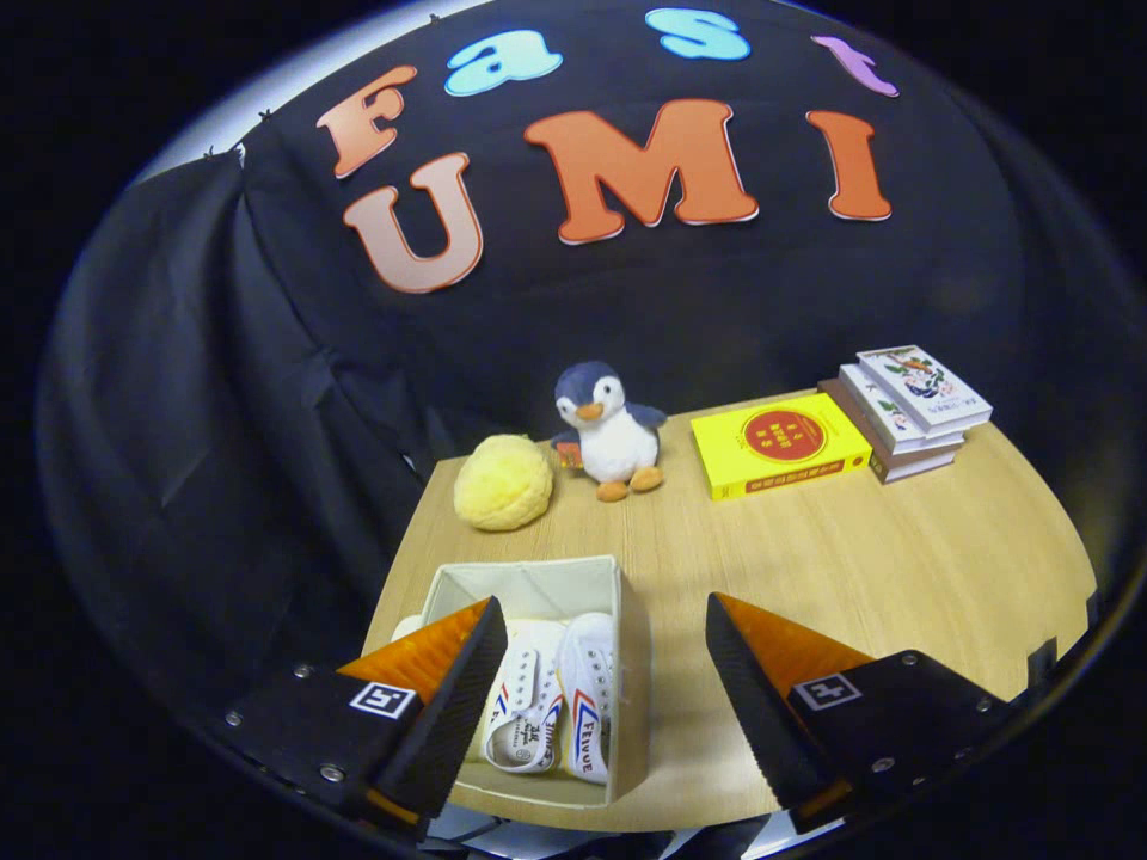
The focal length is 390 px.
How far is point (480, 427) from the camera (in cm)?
95.3
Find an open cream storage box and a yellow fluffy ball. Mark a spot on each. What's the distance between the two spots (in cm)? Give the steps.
Open cream storage box: pixel (528, 583), depth: about 36.7 cm
Yellow fluffy ball: pixel (502, 481), depth: about 54.9 cm
Offset in the image plane: about 12.1 cm
Depth offset = 54.9 - 36.7 = 18.2 cm
Distance = sqrt(offset in the image plane^2 + depth offset^2) = sqrt(12.1^2 + 18.2^2) = 21.9 cm
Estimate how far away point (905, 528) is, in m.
0.40
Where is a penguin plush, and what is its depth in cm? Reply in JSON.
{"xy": [608, 432], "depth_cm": 56.6}
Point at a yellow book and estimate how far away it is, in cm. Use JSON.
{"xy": [779, 446], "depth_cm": 54.8}
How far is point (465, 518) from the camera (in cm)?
57.1
